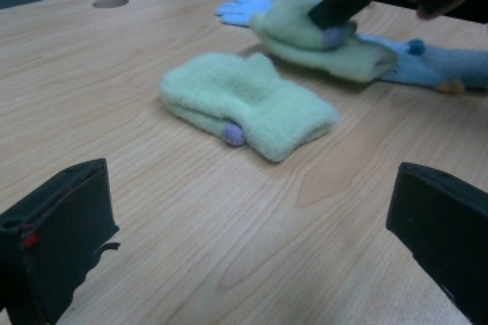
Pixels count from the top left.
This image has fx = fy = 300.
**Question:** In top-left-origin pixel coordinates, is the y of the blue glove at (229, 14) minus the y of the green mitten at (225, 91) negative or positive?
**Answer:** Negative

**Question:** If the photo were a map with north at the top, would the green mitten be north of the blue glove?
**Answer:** No

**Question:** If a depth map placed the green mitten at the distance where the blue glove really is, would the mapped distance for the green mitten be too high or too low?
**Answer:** Too high

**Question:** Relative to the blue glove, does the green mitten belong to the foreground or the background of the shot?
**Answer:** The foreground

